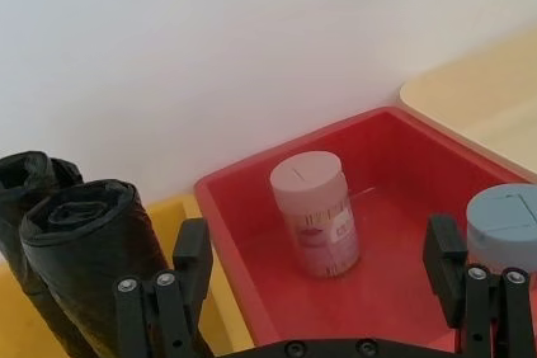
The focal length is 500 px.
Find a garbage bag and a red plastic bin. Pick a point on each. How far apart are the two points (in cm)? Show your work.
Garbage bag: at (89, 236), depth ~ 18.4 cm
Red plastic bin: at (408, 170), depth ~ 44.8 cm
Difference across the image ~ 17.6 cm
Depth difference = 44.8 - 18.4 = 26.4 cm
Straight-line distance = sqrt(difference across the image**2 + depth difference**2) = sqrt(17.6**2 + 26.4**2) = 31.7 cm
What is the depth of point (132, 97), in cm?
35.9
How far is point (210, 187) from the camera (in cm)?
40.4
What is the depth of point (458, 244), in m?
0.16
